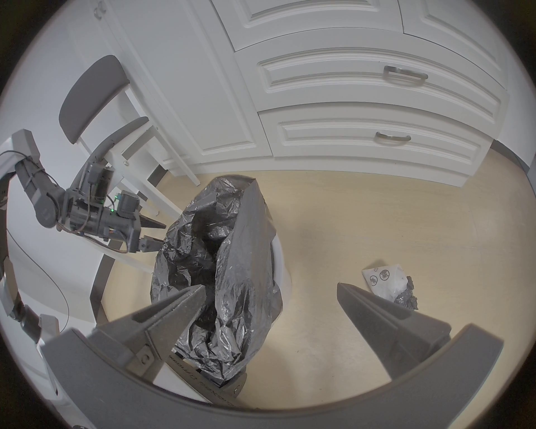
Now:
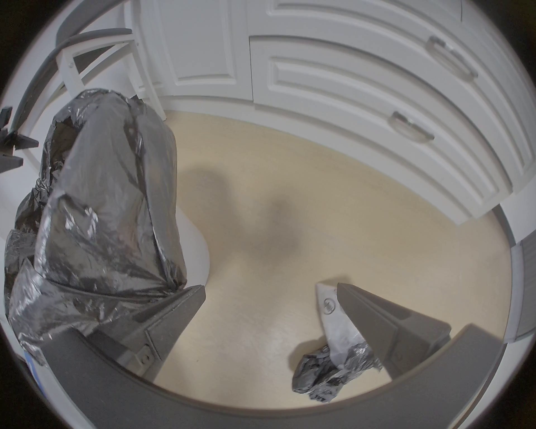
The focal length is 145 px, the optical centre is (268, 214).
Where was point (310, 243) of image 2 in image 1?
[349, 246]
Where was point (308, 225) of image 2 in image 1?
[344, 235]
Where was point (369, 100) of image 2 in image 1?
[357, 132]
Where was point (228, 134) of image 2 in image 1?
[261, 184]
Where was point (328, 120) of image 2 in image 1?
[332, 154]
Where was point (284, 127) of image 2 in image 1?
[301, 167]
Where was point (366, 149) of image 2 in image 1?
[366, 163]
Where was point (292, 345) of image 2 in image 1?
hidden
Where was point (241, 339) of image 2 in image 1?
[325, 322]
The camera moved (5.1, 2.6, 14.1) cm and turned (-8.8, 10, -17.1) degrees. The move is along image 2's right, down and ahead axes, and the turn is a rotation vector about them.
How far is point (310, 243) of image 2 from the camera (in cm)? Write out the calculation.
In image 1: (349, 246)
Lens distortion: too large to triangulate
Estimated depth ≈ 26.4 cm
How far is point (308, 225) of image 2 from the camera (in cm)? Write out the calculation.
In image 1: (344, 235)
Lens distortion: too large to triangulate
Estimated depth ≈ 28.0 cm
